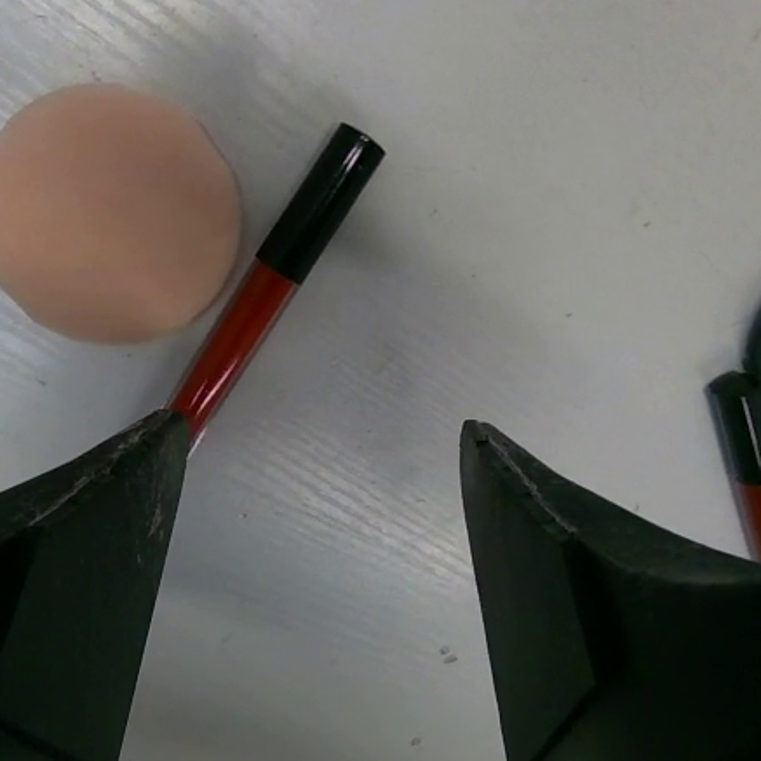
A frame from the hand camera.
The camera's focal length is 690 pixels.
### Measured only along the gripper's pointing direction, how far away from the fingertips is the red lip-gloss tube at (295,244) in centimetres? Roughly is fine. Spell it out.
four centimetres

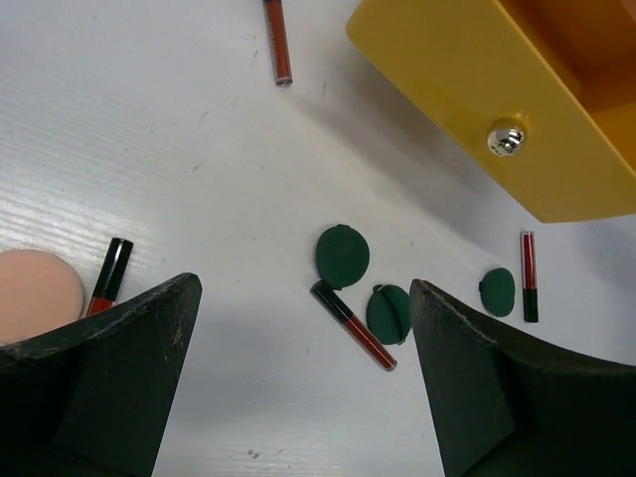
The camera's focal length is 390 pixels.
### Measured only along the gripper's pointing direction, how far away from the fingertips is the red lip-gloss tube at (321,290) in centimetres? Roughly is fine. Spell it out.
nine centimetres

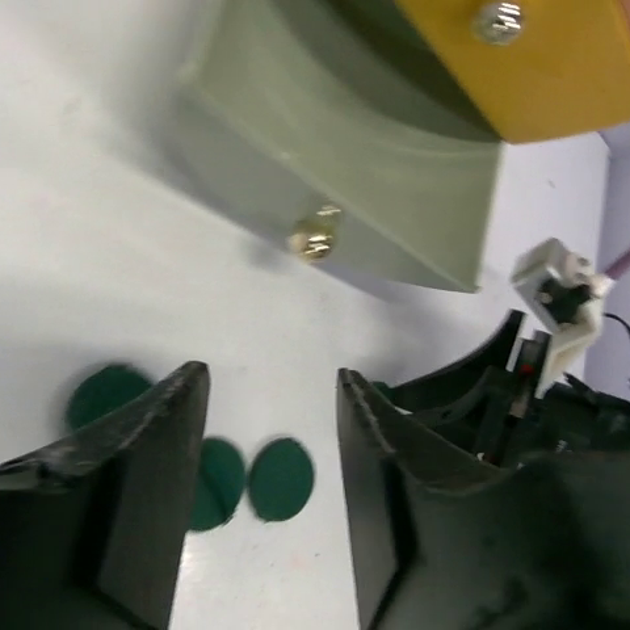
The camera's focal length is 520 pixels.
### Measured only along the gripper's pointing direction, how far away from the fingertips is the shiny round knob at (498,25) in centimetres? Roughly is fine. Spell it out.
sixteen centimetres

